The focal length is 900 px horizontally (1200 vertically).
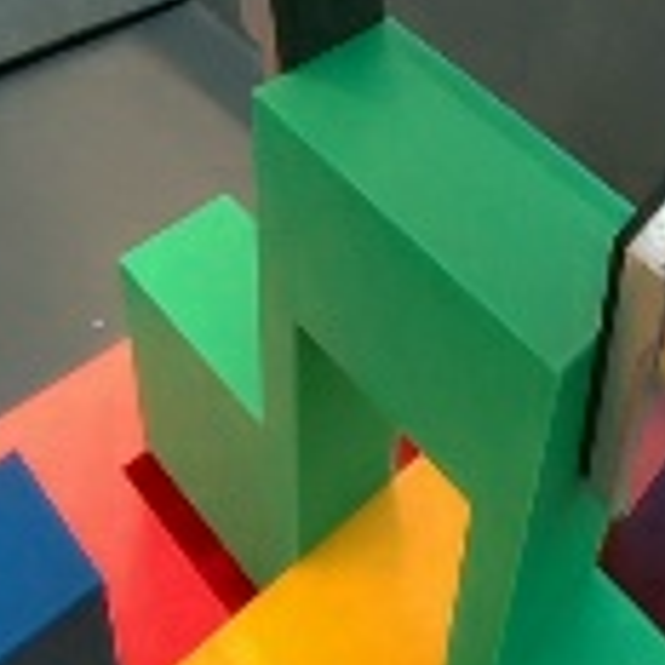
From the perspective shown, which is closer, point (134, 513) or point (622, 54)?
point (134, 513)

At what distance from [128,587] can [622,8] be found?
238 millimetres

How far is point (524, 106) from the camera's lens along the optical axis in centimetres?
37.5

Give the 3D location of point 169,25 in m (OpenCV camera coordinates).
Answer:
(-0.083, -0.118, 0.495)

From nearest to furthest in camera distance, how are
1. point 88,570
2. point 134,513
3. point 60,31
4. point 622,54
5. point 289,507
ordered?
point 88,570
point 289,507
point 134,513
point 622,54
point 60,31

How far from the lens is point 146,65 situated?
1.545ft

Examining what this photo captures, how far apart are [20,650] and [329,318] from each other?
0.212ft

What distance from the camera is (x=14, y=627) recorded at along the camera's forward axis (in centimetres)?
14.7

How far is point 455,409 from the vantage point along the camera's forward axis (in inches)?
4.83

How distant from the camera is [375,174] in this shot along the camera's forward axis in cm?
12.6

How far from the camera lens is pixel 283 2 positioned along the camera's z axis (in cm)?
13.6

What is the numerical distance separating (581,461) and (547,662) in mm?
36

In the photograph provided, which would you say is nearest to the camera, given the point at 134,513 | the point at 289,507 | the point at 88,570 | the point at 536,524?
the point at 536,524

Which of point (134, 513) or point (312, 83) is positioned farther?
point (134, 513)

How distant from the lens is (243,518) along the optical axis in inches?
7.76

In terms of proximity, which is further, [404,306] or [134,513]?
[134,513]

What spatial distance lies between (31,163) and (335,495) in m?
0.279

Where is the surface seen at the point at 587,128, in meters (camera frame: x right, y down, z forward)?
(0.101, -0.060, 0.354)

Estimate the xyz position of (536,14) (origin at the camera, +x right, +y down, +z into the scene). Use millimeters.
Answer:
(82, -94, 363)

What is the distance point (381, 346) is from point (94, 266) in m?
0.266

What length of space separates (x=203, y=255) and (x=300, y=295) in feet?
0.191

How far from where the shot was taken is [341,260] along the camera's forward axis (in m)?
0.134

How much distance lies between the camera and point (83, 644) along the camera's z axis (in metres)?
0.156
